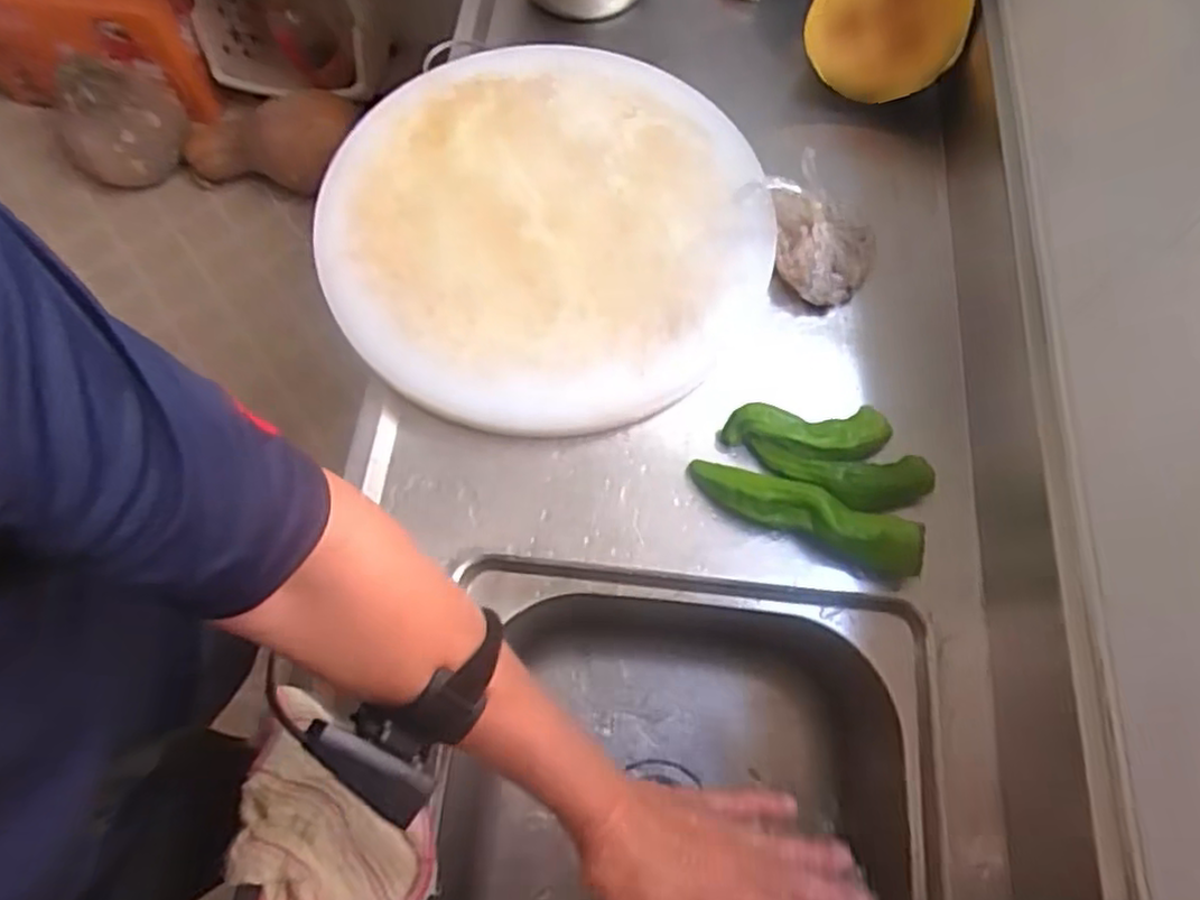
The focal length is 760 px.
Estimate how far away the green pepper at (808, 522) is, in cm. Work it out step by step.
Edges: (687, 473), (924, 558)
Actual size ≈ 19.9 cm
Apparent size = sqrt((924 - 687)^2 + (558 - 473)^2) = 252 px
Depth = focal length * actual size / apparent size = 760 * 19.9 / 252 = 60.0 cm
